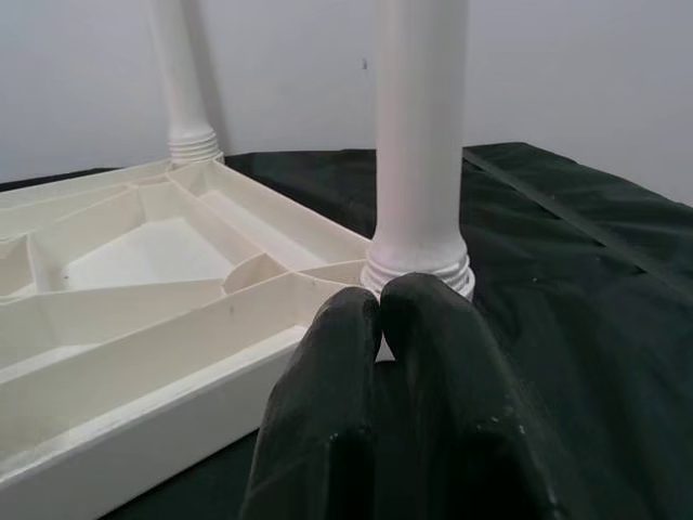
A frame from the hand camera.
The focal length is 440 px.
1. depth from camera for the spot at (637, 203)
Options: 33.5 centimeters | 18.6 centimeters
33.5 centimeters
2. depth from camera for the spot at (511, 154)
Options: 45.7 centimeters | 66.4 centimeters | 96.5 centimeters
45.7 centimeters
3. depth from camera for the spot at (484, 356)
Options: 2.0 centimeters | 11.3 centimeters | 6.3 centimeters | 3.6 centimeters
6.3 centimeters
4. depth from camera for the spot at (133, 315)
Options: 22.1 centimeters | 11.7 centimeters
22.1 centimeters
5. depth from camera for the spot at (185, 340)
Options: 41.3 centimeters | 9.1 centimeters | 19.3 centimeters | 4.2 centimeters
19.3 centimeters
